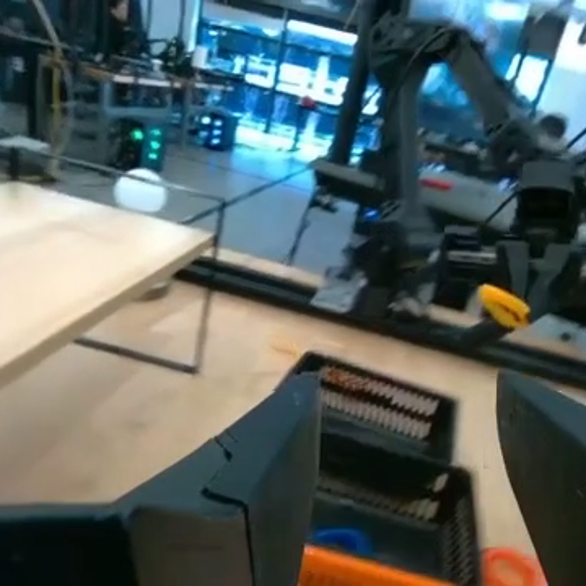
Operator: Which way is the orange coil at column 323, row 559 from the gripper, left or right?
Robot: Easy: left.
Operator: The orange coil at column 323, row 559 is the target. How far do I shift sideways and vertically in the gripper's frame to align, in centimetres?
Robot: Move 2.9 cm left and 17.8 cm down.
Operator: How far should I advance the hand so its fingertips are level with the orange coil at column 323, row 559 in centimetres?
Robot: Around 12.6 cm forward.
